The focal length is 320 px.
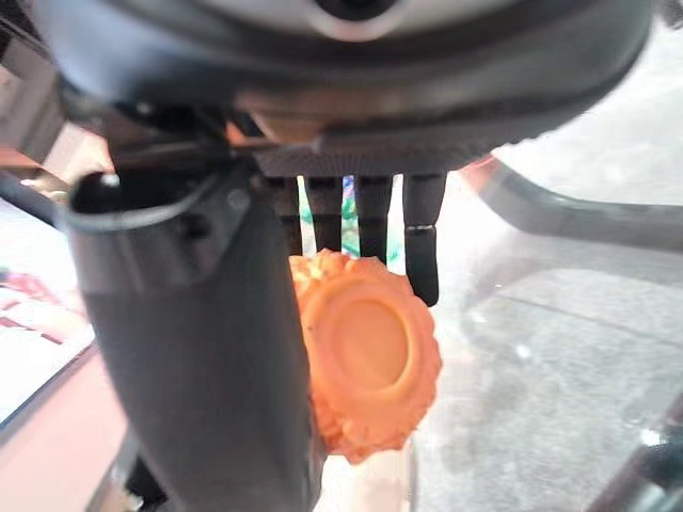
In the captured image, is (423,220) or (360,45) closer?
(360,45)

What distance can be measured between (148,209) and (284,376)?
1.44 inches

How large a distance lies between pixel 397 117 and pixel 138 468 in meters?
0.130

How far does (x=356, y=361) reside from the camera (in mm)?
97

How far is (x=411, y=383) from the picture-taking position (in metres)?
0.102

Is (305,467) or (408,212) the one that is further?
(408,212)

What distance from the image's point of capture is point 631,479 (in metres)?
0.154

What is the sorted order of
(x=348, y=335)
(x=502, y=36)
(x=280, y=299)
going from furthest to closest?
1. (x=348, y=335)
2. (x=280, y=299)
3. (x=502, y=36)

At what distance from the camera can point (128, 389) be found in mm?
51

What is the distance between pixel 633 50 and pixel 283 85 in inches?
1.77

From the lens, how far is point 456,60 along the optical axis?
0.041 m

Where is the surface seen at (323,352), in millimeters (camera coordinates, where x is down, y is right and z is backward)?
(25, -4, -92)

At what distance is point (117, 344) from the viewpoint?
4.8cm

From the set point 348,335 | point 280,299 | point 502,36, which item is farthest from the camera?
point 348,335

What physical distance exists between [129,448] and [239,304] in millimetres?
94

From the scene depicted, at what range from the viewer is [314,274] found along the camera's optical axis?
104mm

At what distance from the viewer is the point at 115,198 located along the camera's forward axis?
46 millimetres

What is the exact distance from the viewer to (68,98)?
0.044 m

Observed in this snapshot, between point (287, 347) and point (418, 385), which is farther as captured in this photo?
point (418, 385)

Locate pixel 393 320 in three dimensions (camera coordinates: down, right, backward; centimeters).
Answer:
(1.8, 1.8, -10.5)

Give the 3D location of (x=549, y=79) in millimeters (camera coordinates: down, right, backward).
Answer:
(-25, 28, -43)

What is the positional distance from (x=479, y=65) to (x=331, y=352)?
0.076m
